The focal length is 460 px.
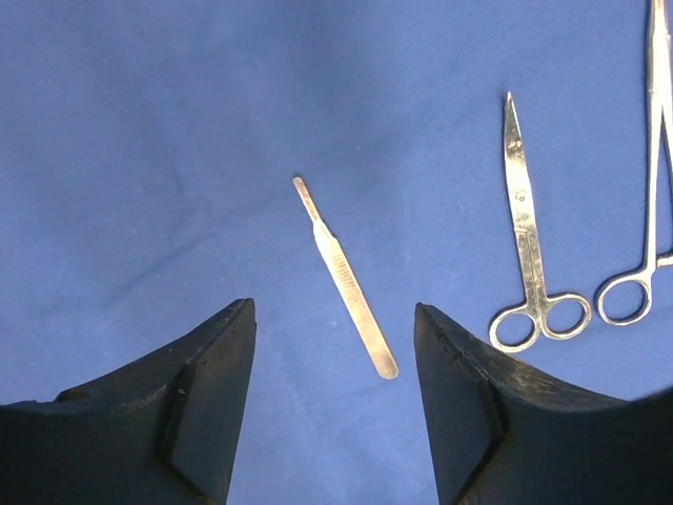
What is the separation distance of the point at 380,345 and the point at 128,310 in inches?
5.28

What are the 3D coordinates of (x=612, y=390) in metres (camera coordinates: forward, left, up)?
(0.257, -0.159, -0.080)

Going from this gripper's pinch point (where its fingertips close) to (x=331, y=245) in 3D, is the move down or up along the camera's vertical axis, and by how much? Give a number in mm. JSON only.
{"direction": "up", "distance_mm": 22}

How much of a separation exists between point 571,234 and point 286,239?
0.447 ft

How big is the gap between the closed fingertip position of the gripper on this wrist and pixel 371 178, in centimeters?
7.7

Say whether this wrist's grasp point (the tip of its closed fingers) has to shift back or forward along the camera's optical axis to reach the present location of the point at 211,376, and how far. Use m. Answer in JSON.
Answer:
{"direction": "back", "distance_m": 0.050}

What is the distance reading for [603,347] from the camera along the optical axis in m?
0.244

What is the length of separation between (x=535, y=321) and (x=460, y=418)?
0.538 feet

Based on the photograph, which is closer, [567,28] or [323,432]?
[567,28]

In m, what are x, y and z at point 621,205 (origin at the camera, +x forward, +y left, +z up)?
(0.209, -0.133, 0.022)

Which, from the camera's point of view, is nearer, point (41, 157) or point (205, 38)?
point (205, 38)

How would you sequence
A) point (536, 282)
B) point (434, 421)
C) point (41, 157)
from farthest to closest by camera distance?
1. point (536, 282)
2. point (41, 157)
3. point (434, 421)

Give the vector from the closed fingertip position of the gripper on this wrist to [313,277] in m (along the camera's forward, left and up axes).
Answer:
(0.078, 0.010, 0.007)

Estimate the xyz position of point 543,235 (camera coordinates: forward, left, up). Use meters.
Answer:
(0.215, -0.099, 0.008)

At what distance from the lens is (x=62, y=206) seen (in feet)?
0.697

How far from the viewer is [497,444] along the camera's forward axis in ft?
0.231

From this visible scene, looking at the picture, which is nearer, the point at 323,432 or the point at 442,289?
the point at 442,289

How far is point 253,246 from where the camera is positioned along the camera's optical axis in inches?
8.66

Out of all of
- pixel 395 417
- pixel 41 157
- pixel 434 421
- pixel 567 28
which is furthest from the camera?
pixel 395 417

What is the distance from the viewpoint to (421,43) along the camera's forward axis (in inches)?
7.05

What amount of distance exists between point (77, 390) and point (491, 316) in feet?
0.666

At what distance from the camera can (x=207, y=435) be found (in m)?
0.097

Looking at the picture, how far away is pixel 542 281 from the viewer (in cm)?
22.6

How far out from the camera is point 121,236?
21.8cm

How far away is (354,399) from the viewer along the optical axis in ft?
0.863

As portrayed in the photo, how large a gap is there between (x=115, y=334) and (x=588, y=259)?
248 millimetres

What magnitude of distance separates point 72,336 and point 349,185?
0.565 ft
